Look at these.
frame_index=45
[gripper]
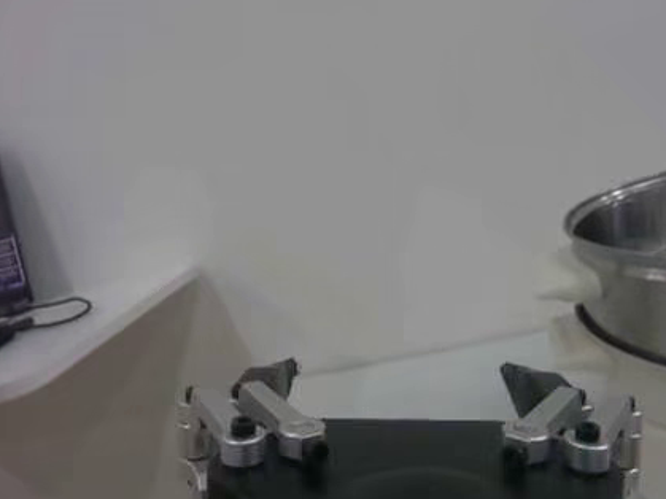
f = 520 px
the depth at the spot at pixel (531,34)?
637 mm.

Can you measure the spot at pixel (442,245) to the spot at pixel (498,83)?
228 mm.

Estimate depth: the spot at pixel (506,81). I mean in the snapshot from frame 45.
657 mm.

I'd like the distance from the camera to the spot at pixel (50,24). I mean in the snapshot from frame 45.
767 mm.

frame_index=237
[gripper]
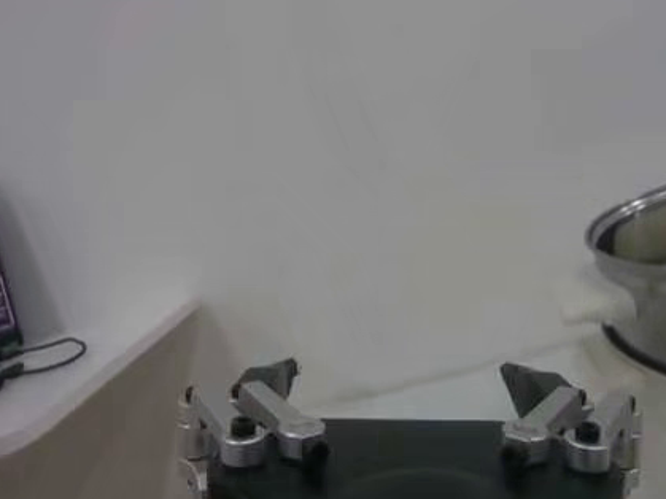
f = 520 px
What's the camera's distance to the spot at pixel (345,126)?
691 mm.

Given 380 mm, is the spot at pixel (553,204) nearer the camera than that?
No.

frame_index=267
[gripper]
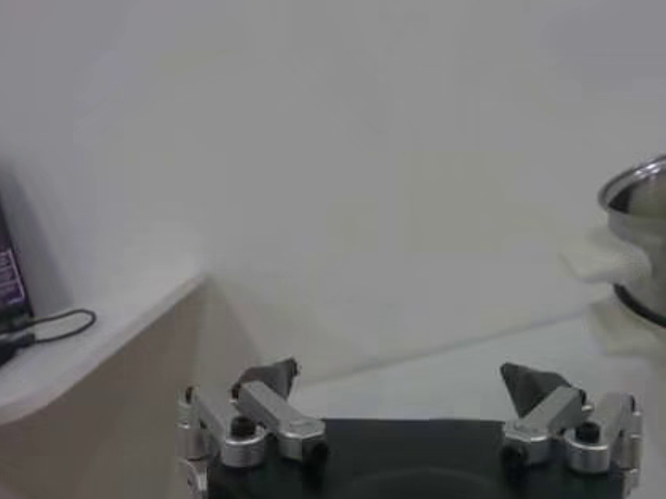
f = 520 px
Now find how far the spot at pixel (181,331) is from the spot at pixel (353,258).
285 mm.

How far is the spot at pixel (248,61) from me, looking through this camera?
695 mm.

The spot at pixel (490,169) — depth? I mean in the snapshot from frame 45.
687 mm.

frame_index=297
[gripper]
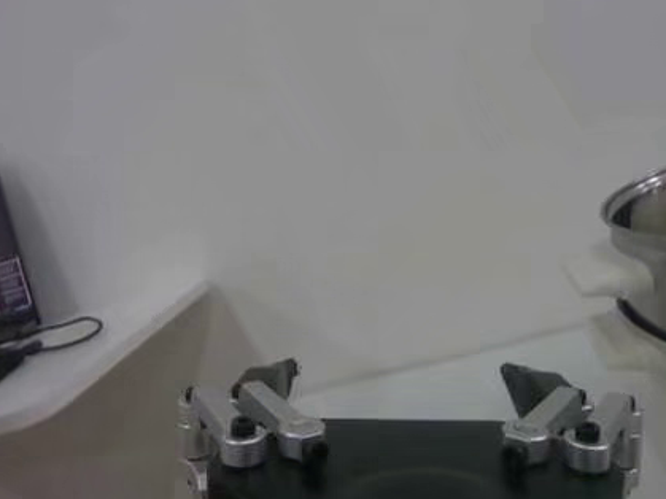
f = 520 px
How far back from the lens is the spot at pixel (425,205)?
695 mm.

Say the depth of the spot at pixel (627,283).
332 mm.

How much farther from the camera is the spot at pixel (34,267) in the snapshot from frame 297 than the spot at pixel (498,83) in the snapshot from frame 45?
167 mm.

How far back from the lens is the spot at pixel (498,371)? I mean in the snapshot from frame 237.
686 mm.

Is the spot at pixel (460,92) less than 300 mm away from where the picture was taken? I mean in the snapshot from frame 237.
No.

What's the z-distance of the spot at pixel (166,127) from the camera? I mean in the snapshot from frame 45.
768 mm.

